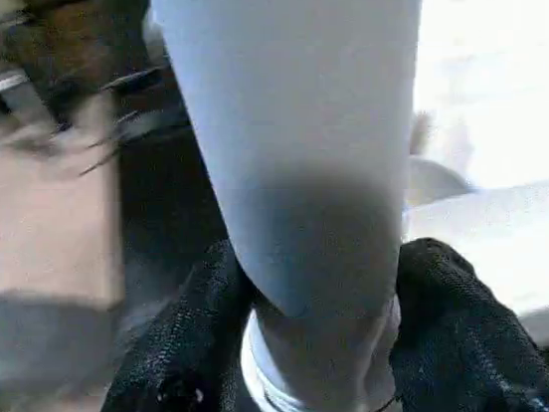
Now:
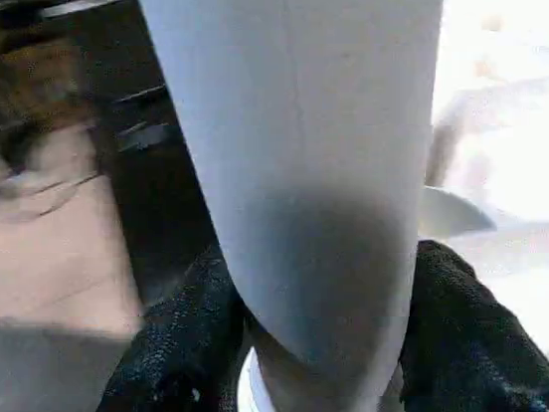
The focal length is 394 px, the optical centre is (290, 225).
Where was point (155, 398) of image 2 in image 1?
on the gripper
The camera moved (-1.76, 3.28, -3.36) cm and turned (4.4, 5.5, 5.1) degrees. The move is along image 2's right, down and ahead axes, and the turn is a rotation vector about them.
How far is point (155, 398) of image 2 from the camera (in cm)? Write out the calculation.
Same point in image 1: it moves with the camera, so can't triangulate
Depth by eye ~ 5.7 cm
